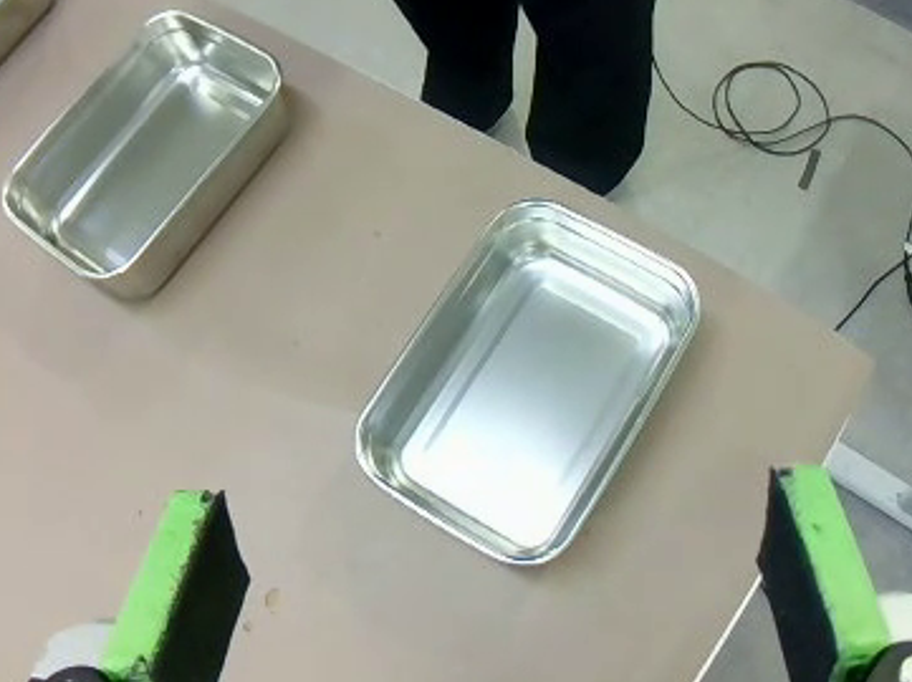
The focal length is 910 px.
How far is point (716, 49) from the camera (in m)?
1.70
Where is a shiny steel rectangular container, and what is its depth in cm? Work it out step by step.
Pixel: (509, 412)
Opposite edges: (439, 523), (619, 236)
Apparent span = √((619 - 439)² + (523 - 236)²) = 339 px
Physical span ≈ 18.7 cm
Distance from the camera = focal length × physical span / apparent span = 910 × 18.7 / 339 = 50.2 cm
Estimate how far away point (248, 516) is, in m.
0.51
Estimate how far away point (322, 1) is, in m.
1.82
